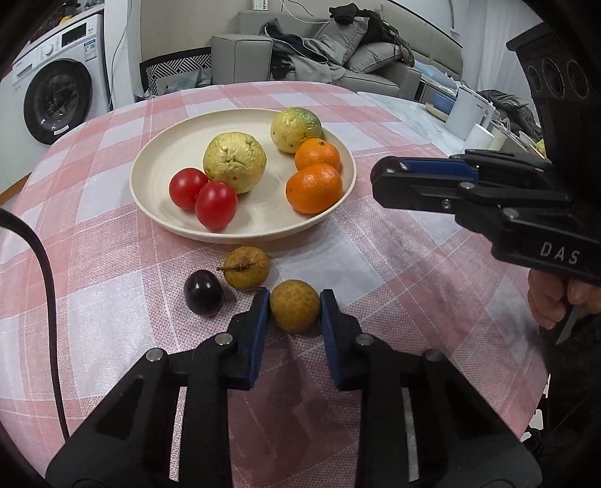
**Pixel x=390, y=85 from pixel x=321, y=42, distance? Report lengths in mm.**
547 mm

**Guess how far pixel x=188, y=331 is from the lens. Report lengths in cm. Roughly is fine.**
11 cm

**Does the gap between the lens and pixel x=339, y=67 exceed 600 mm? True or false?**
True

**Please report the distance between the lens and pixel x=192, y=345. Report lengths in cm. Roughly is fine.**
11 cm

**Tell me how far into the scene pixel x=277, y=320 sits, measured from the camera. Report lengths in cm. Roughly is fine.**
11 cm

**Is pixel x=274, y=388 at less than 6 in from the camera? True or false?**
True

